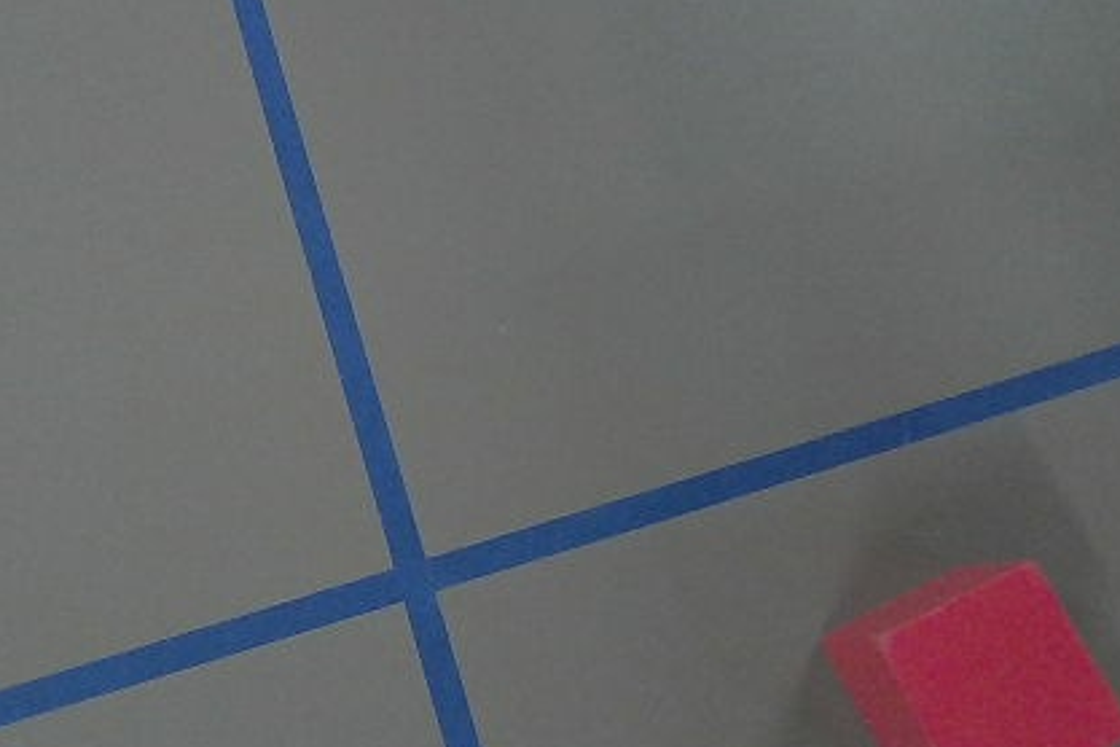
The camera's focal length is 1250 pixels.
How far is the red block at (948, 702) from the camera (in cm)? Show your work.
Physical size ≈ 6.4 cm
Opposite edges: (878, 741), (1078, 631)
Size in pixels = √((1078 - 878)² + (741 - 631)²) = 228 px
Distance from the camera = focal length × physical size / size in pixels = 1250 × 6.4 / 228 = 35.1 cm
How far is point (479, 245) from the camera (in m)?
0.410
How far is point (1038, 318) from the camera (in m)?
0.403
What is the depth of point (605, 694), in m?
0.373
